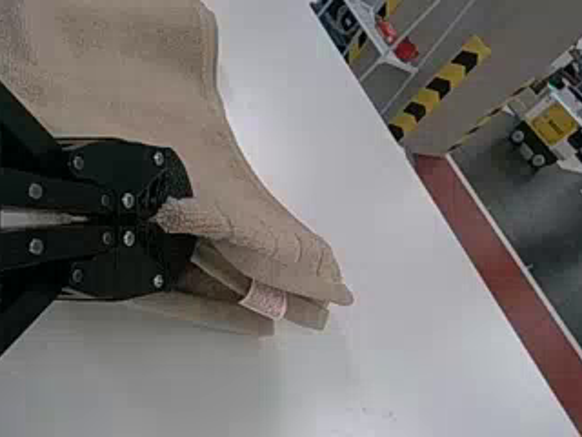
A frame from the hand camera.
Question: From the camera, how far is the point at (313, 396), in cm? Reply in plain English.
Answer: Relative to the camera, the point at (313, 396) sits at a depth of 27.8 centimetres.

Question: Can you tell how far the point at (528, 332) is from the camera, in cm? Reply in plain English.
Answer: The distance from the camera to the point at (528, 332) is 230.2 centimetres.

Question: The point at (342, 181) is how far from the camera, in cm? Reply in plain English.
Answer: The point at (342, 181) appears at a camera distance of 44.9 centimetres.

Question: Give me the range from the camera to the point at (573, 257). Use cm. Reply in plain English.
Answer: The depth of the point at (573, 257) is 354.5 centimetres.

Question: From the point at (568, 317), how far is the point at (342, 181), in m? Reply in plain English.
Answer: Straight-line distance, the point at (568, 317) to the point at (342, 181): 3.113 metres.

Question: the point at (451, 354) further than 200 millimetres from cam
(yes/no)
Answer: yes

